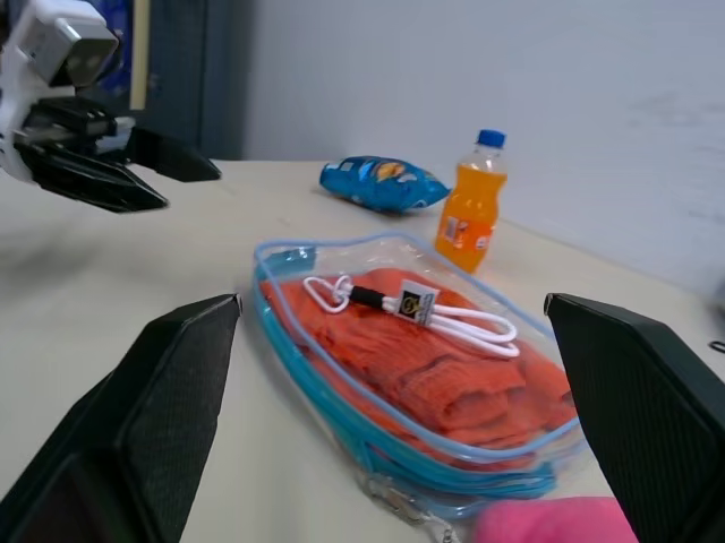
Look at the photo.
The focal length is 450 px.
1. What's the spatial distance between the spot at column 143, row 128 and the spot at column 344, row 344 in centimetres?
21.3
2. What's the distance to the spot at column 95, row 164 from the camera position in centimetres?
27.8
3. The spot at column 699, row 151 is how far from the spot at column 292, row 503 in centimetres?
68.6
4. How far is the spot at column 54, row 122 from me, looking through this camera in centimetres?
28.4
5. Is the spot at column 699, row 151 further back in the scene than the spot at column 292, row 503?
Yep.
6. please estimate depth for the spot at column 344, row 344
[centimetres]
28.0
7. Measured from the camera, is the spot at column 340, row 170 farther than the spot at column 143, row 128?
Yep.
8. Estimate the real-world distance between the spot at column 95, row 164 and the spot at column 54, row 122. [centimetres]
4.2
